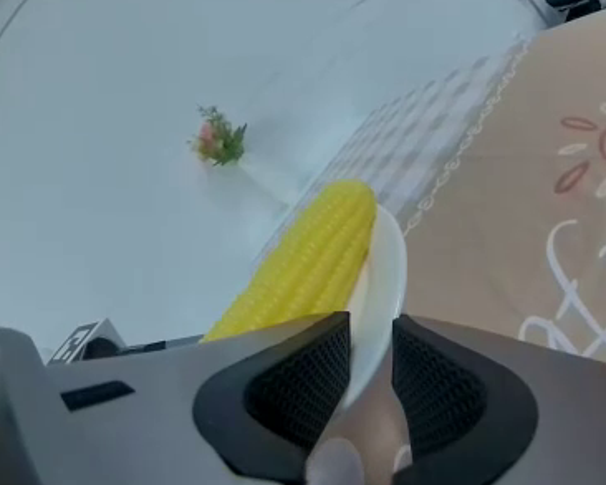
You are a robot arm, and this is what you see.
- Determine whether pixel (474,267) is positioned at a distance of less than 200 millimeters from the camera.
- Yes.
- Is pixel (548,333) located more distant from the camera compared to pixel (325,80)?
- No.
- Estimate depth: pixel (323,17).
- 679 millimeters.
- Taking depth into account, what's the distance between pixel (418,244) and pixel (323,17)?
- 933 millimeters.
